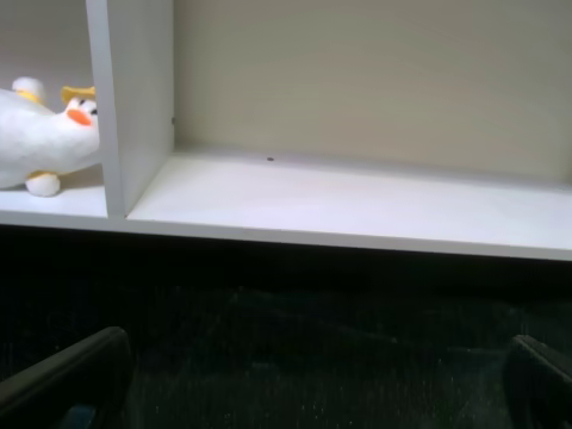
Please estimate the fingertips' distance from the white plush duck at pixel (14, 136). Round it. Close to 0.31 m.
